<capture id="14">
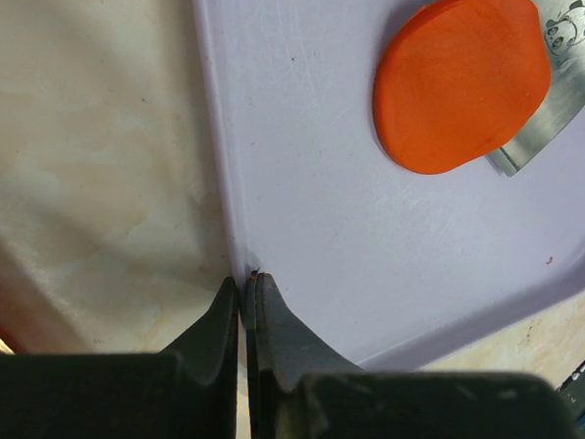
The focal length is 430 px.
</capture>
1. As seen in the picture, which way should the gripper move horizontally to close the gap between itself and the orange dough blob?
right
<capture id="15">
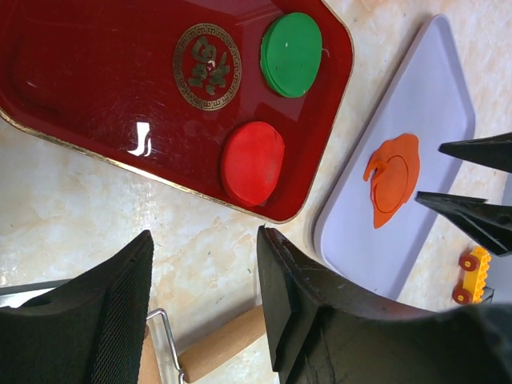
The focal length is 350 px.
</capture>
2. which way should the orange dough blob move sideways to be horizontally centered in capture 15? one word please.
left
